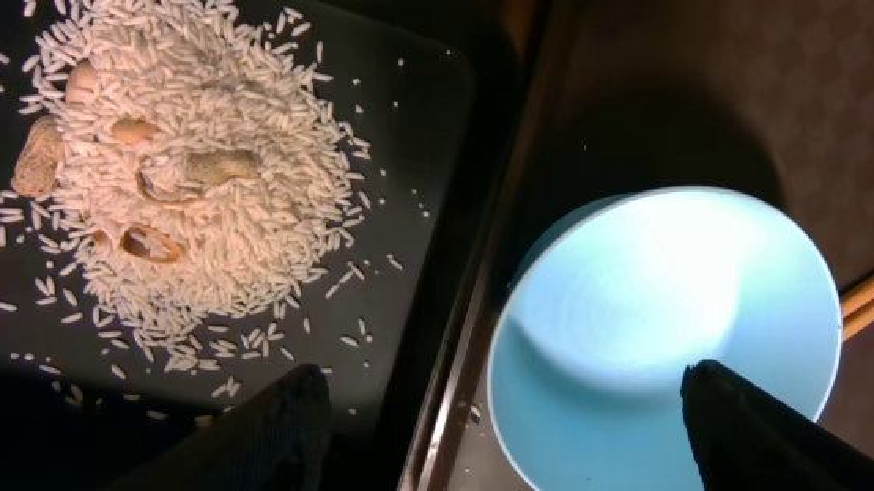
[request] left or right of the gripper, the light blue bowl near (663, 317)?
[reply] Right.
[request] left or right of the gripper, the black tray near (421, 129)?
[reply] Left.
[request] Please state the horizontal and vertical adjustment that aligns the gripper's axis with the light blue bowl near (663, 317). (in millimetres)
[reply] 66 mm to the right, 60 mm down.
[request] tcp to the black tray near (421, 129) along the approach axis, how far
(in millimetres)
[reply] Approximately 105 mm.
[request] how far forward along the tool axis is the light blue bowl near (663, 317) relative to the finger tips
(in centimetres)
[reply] Approximately 9.7 cm.
